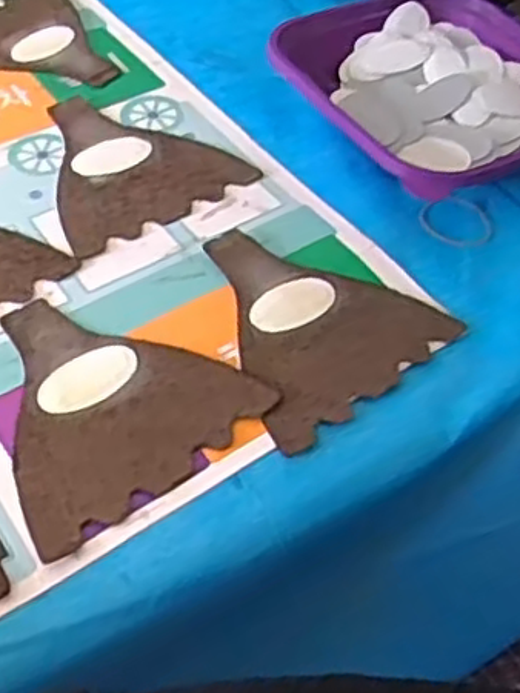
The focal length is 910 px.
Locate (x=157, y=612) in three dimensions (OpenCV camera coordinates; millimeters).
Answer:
(-41, 106, 380)

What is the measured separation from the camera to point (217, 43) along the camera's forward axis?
0.632 metres

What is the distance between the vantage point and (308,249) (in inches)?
19.70

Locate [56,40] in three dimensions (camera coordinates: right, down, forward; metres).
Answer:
(-0.140, -0.210, 0.605)

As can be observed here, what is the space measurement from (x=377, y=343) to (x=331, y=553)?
10.9 cm

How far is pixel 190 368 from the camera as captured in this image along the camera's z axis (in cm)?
44.3

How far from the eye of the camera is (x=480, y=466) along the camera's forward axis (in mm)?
442

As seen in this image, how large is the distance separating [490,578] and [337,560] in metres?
0.085

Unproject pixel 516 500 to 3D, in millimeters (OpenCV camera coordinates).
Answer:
(123, 73, 450)

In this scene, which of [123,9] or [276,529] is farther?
[123,9]

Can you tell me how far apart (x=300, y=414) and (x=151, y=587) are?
104mm

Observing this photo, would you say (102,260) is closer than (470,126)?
Yes

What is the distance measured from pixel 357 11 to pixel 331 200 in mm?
162

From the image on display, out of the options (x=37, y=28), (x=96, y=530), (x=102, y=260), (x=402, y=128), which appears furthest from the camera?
(x=37, y=28)

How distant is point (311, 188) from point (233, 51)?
0.150 m

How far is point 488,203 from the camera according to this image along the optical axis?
539 mm

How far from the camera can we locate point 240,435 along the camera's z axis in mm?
421

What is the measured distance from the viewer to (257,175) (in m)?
0.541

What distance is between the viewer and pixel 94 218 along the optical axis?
1.655ft

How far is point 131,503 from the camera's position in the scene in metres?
0.397

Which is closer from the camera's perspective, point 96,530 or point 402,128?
point 96,530

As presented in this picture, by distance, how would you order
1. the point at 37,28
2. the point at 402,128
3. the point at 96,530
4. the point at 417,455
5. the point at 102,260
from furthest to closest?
the point at 37,28 → the point at 402,128 → the point at 102,260 → the point at 417,455 → the point at 96,530
